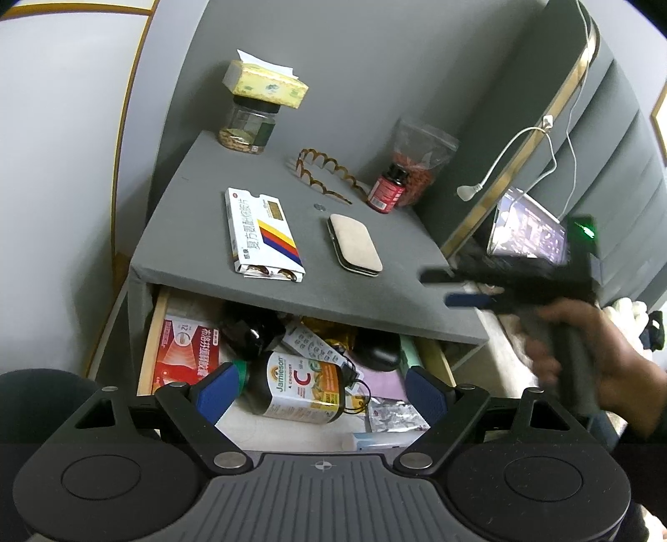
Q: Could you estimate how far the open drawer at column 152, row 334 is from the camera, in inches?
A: 12.5in.
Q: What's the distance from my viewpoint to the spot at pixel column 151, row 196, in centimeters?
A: 64.1cm.
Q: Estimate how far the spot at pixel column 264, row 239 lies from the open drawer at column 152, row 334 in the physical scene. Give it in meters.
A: 0.164m.
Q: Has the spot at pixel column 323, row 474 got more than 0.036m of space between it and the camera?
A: Yes.
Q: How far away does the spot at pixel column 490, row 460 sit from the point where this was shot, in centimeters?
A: 6.1cm.
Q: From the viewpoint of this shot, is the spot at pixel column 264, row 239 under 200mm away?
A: No.
